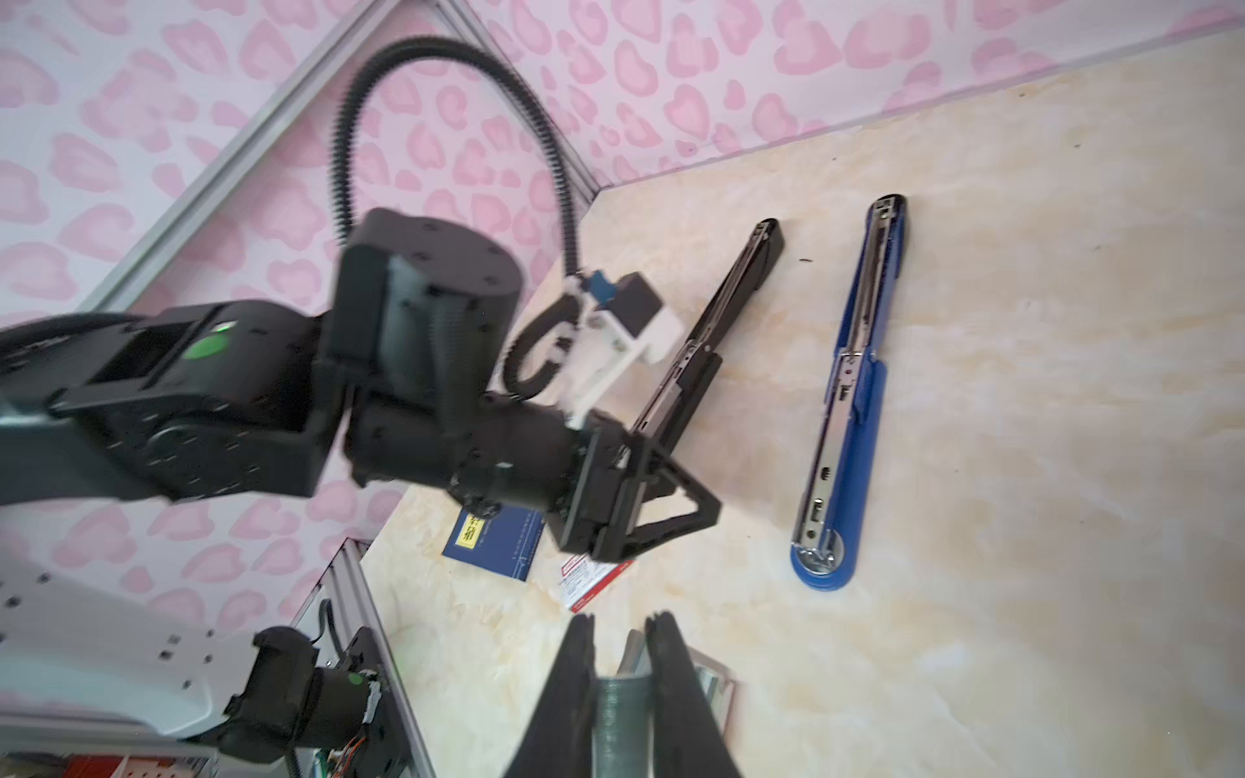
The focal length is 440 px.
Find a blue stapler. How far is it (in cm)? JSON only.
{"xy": [832, 506], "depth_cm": 26.7}
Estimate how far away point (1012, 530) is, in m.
0.226
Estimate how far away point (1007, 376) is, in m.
0.262
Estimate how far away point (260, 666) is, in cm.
37.8
